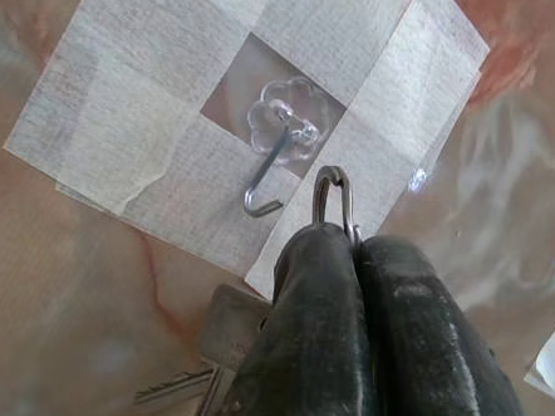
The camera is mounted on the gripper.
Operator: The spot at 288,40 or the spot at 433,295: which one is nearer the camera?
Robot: spot at 433,295
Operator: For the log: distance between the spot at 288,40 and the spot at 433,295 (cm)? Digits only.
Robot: 8.7
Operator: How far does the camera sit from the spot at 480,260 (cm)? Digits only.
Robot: 18.1
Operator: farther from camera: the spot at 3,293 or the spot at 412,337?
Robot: spot at 3,293
